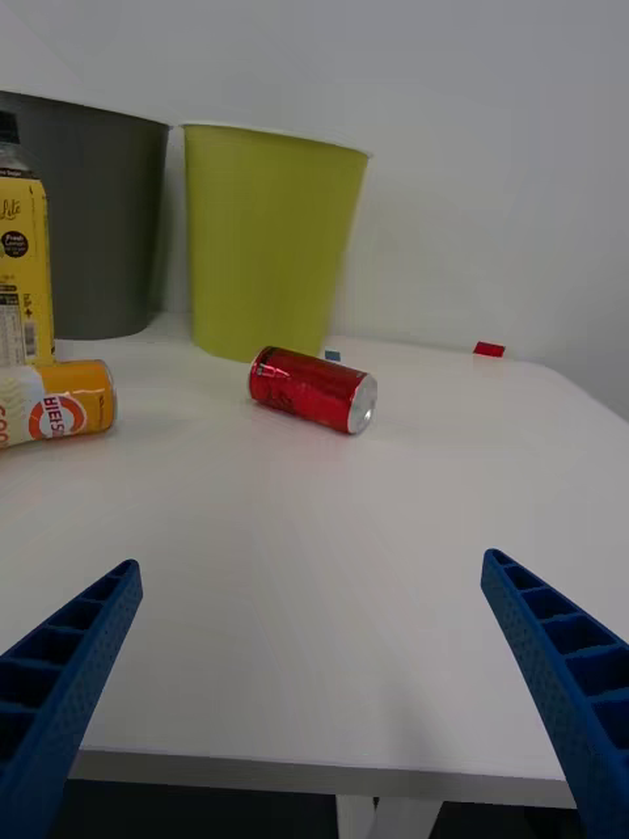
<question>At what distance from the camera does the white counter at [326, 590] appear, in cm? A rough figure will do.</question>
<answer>Roughly 27 centimeters from the viewpoint.</answer>
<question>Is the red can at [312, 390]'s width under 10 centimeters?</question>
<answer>yes</answer>
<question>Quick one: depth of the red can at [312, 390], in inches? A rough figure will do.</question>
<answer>The red can at [312, 390] sits about 17 inches away.</answer>
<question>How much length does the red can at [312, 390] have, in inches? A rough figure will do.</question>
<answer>Approximately 4 inches.</answer>
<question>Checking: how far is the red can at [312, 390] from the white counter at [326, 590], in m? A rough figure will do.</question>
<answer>The distance is about 0.20 meters.</answer>
